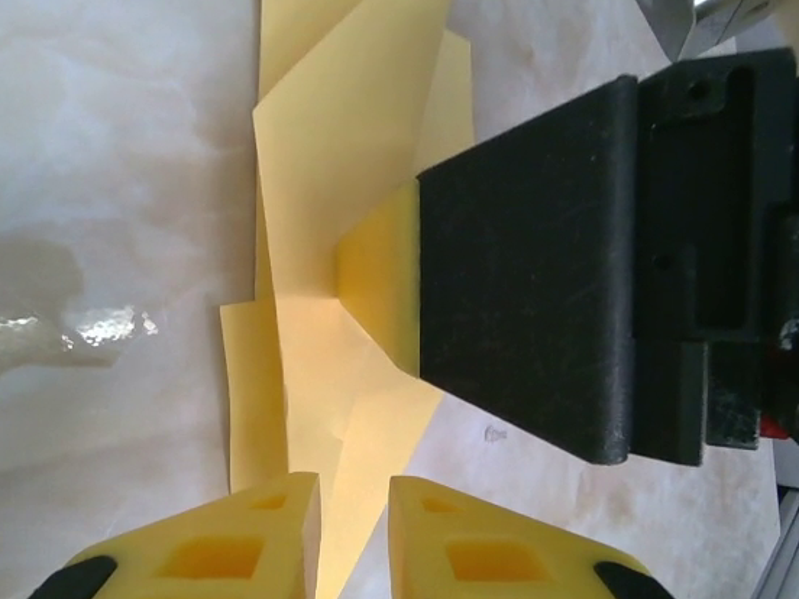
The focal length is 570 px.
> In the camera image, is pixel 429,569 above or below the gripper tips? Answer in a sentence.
Pixel 429,569 appears below the gripper tips in the camera image.
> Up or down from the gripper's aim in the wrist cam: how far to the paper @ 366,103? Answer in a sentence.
To bring the jaws onto the paper @ 366,103 vertically in the wrist view, the gripper should travel 0.049 m up.
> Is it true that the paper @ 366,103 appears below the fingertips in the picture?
No.
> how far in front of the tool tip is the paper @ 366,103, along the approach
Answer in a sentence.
The paper @ 366,103 lies ahead of the gripper tips, along the gripper axis, by 0.104 m.
